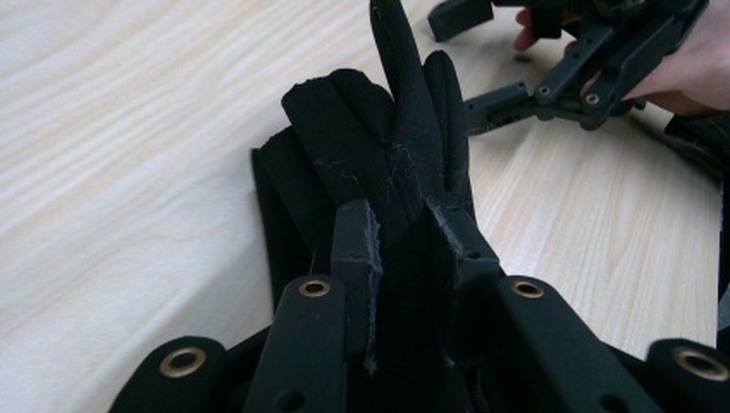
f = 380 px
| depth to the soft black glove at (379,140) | 0.115m |
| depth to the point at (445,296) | 0.085m |
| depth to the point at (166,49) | 0.193m |
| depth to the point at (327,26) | 0.237m |
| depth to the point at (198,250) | 0.150m |
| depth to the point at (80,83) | 0.170m |
